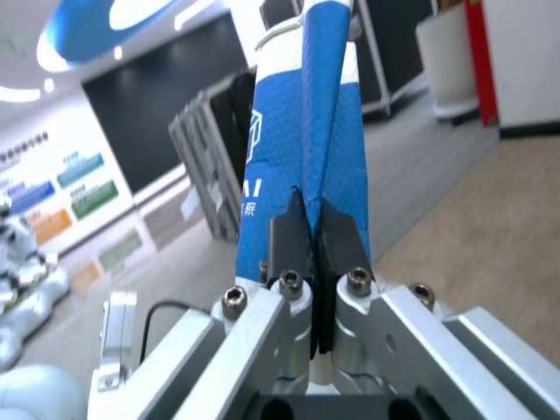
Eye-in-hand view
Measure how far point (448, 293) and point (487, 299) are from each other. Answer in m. ~0.083m
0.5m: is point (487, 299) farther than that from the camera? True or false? true
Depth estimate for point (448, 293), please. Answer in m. ~0.710m
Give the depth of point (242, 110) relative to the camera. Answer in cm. ~149.1cm
